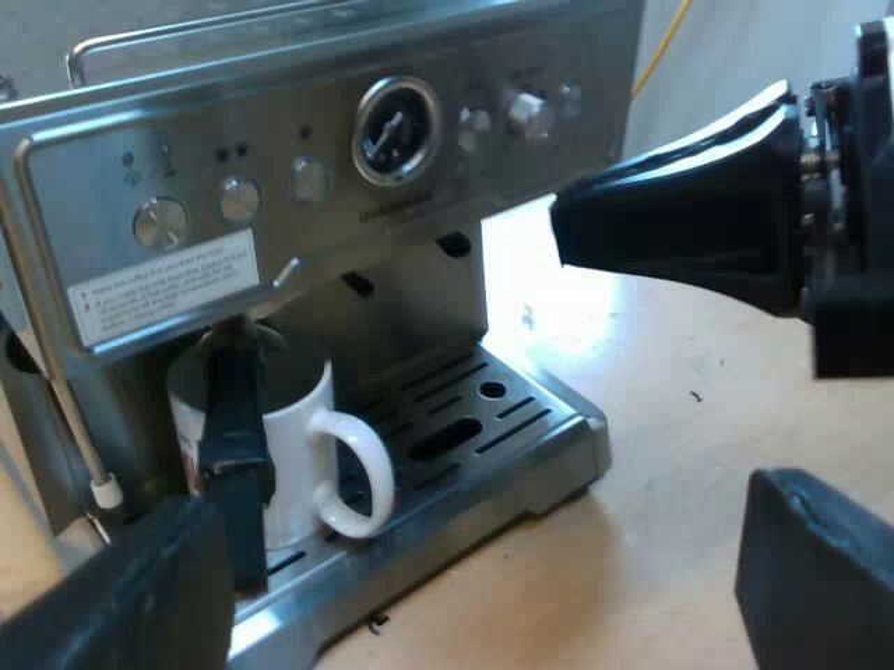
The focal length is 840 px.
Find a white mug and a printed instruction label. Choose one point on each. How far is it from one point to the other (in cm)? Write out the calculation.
White mug: pixel (302, 426), depth ≈ 41.4 cm
Printed instruction label: pixel (116, 303), depth ≈ 30.0 cm
Difference across the image ≈ 6.9 cm
Depth difference = 41.4 - 30.0 = 11.4 cm
Distance = sqrt(difference across the image^2 + depth difference^2) = sqrt(6.9^2 + 11.4^2) = 13.3 cm
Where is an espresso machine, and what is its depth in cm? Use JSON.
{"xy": [289, 166], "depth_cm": 32.1}
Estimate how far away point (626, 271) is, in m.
0.253
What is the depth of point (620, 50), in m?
0.414
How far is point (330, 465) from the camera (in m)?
0.447
